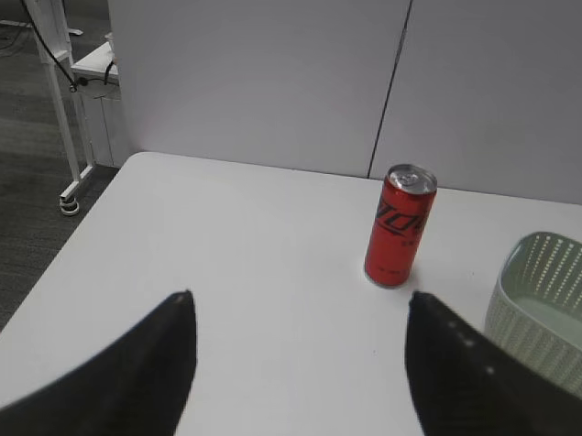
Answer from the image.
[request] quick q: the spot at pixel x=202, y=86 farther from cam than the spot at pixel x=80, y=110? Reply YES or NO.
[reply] NO
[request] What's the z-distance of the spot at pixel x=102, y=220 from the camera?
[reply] 24.0 in
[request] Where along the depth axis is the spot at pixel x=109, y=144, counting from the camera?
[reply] 61.3 in
